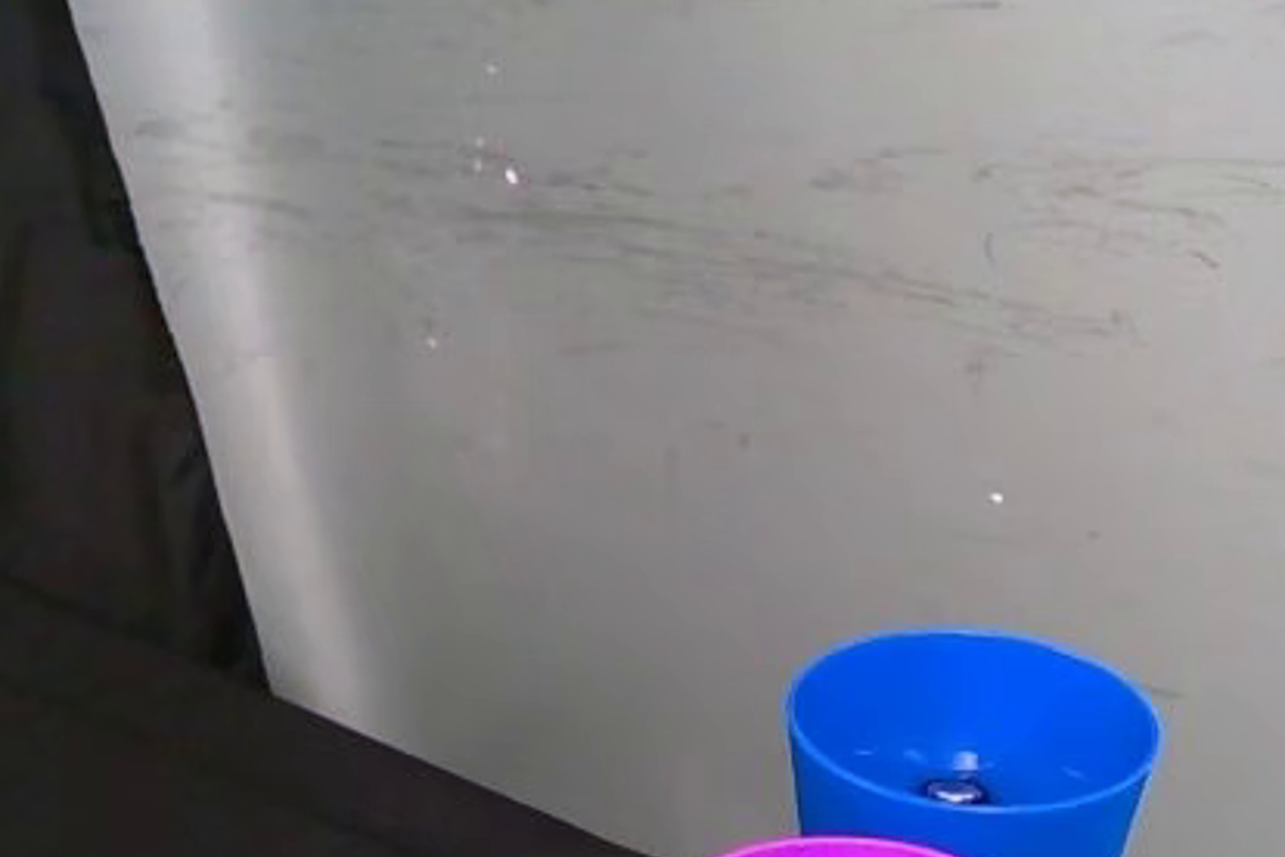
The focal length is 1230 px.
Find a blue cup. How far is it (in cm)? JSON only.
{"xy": [991, 746], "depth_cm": 23.7}
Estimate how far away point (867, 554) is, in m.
0.709
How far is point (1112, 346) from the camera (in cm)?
58.4
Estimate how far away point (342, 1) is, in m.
0.751
